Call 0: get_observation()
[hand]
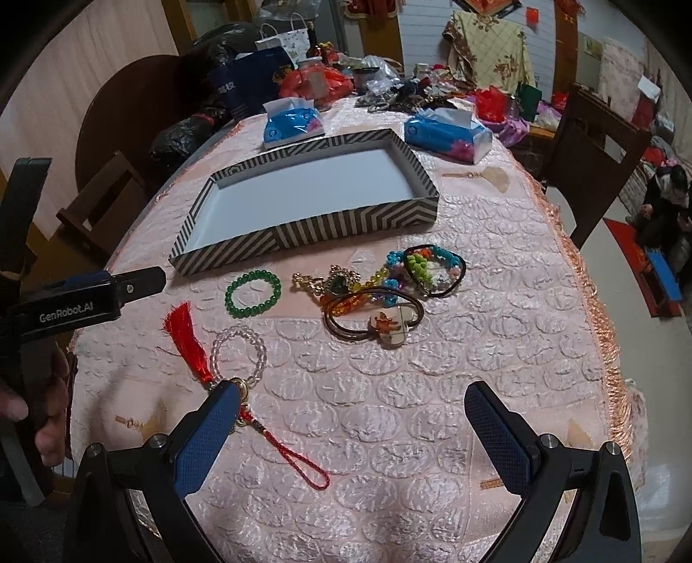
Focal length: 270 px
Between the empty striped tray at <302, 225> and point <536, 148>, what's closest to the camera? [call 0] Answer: the empty striped tray at <302, 225>
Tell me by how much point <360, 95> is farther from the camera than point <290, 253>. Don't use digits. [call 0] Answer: thirty-six centimetres
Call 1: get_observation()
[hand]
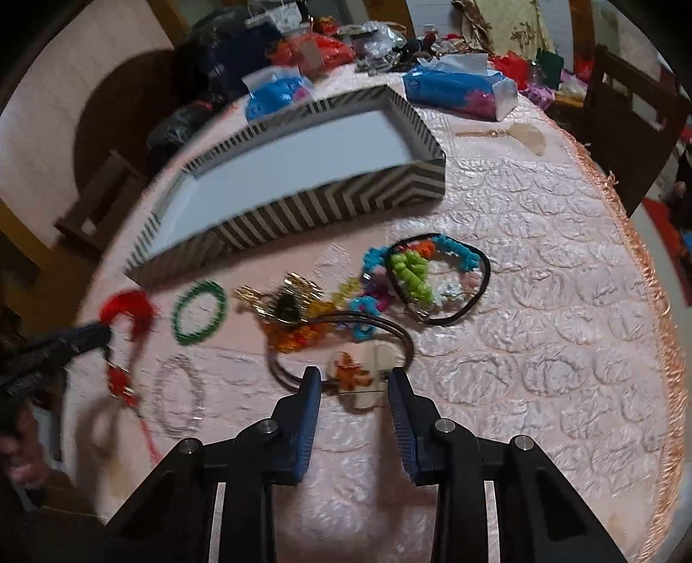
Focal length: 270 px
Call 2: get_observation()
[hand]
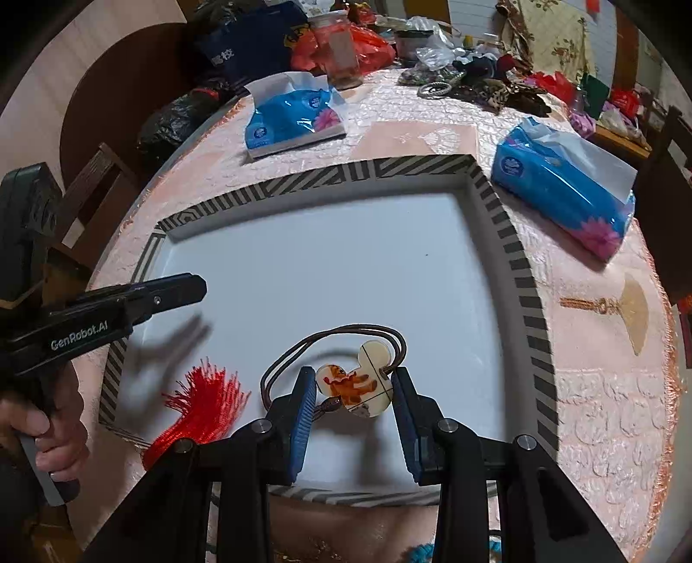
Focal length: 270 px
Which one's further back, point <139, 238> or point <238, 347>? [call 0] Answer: point <139, 238>
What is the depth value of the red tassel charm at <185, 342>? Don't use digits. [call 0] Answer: twenty-five centimetres
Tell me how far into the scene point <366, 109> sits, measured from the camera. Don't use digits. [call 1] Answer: twenty-nine centimetres
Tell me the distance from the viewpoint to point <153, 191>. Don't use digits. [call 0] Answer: seventy-nine centimetres
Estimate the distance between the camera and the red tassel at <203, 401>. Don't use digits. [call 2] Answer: sixteen centimetres
